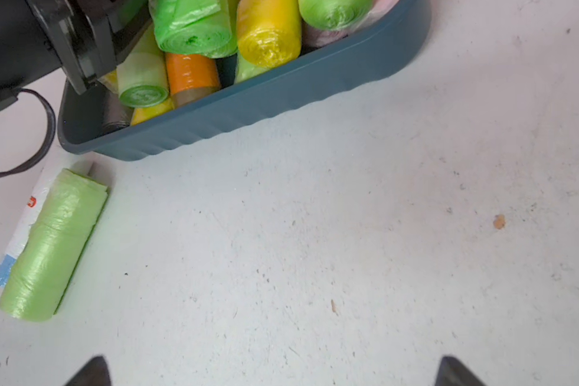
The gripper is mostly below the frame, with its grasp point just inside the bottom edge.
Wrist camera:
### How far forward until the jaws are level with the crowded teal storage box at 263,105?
Estimated 221 mm.

